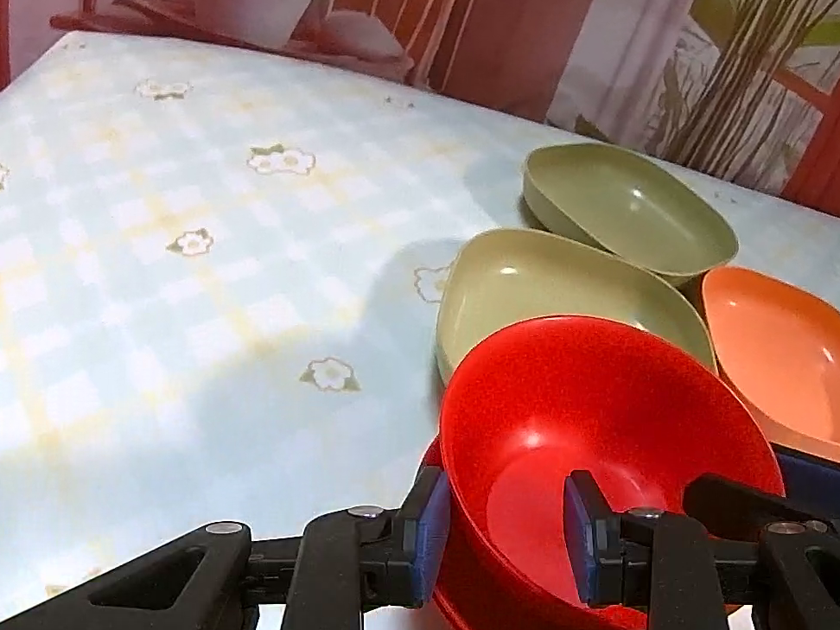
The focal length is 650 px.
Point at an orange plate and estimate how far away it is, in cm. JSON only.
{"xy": [811, 379], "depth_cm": 39.4}
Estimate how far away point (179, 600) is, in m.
0.07
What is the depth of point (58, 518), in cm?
18.0
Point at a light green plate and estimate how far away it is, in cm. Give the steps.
Location: (604, 196)
Opposite edges: (526, 162), (736, 254)
Size in the image = sqrt((736 - 526)**2 + (254 - 162)**2) = 229 px
Actual size ~ 15.4 cm
Distance = focal length * actual size / size in the image = 650 * 15.4 / 229 = 43.7 cm
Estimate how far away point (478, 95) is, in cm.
61.2
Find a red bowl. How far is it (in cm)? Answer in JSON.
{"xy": [556, 395], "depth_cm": 21.1}
